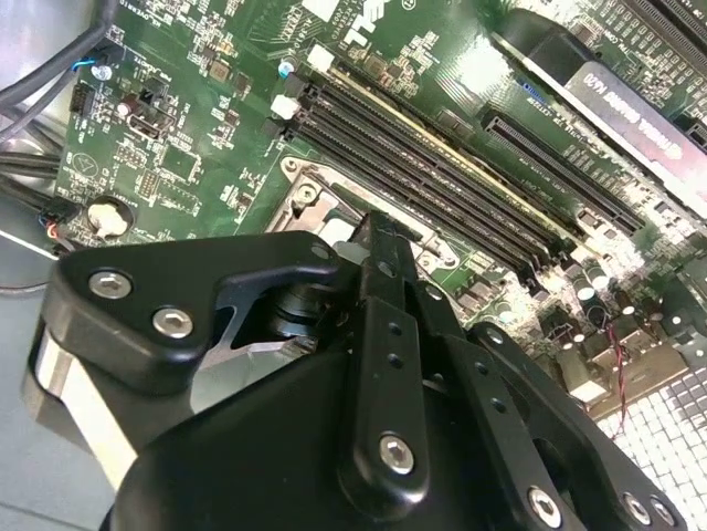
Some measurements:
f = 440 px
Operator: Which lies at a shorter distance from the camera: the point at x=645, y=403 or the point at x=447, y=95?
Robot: the point at x=447, y=95
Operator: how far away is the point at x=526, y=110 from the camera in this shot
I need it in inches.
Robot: 7.0 inches
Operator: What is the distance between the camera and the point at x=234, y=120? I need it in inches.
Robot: 7.5 inches
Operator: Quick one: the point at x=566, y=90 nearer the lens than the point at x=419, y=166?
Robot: yes
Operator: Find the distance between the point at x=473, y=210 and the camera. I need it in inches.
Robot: 8.0 inches
